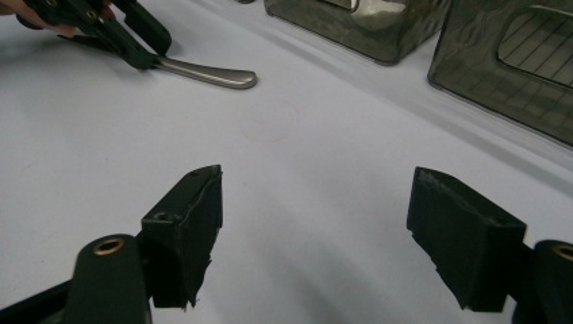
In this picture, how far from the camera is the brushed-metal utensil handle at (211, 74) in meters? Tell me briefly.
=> Somewhere near 0.227 m.
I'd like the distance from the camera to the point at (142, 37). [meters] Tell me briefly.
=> Roughly 0.249 m.
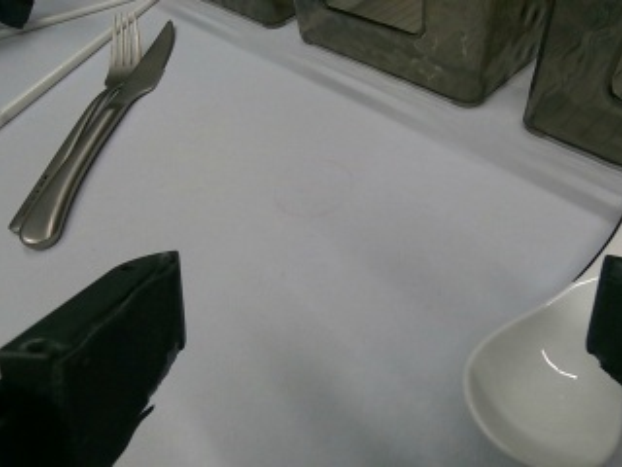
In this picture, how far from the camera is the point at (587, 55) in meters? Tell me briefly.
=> Somewhere near 0.163 m.
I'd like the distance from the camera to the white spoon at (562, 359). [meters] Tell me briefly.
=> Roughly 0.134 m.
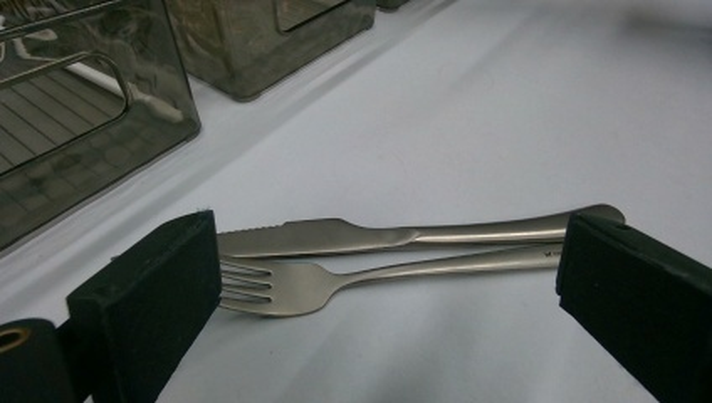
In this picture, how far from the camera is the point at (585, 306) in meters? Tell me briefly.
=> Somewhere near 0.079 m.
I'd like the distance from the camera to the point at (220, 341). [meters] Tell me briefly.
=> Roughly 0.135 m.
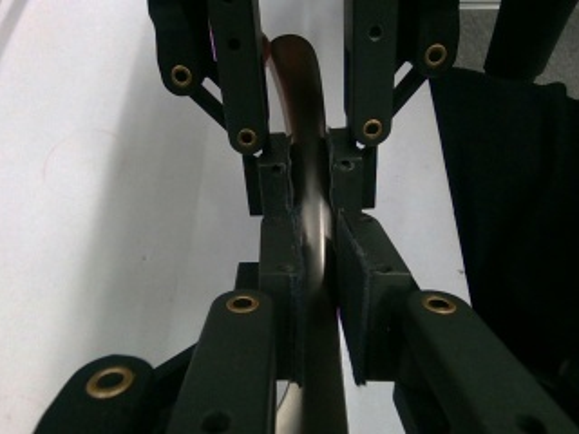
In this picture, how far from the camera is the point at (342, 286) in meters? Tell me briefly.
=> Somewhere near 0.090 m.
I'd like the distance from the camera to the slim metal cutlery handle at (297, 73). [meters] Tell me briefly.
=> Roughly 0.121 m.
